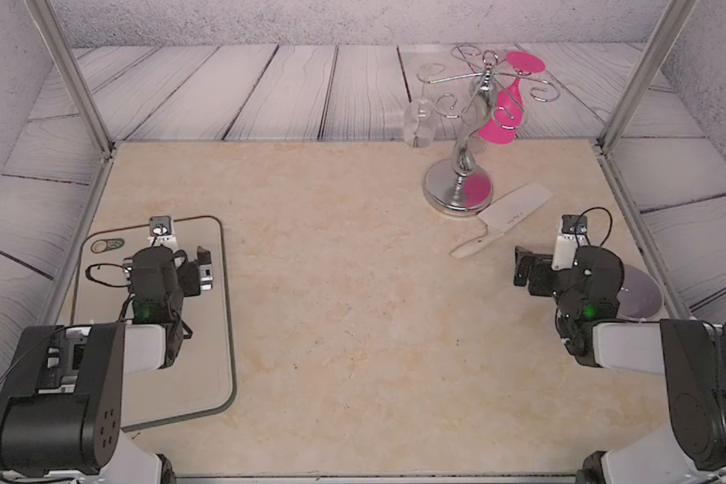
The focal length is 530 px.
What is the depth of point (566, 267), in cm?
85.5
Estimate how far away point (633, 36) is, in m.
1.066
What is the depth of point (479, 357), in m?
0.910
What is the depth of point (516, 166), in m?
1.195
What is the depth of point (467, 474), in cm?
81.1
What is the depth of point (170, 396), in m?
0.867
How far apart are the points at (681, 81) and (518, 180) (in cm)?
35.6
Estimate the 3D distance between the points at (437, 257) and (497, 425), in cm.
31.6
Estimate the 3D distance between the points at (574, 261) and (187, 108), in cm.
84.9
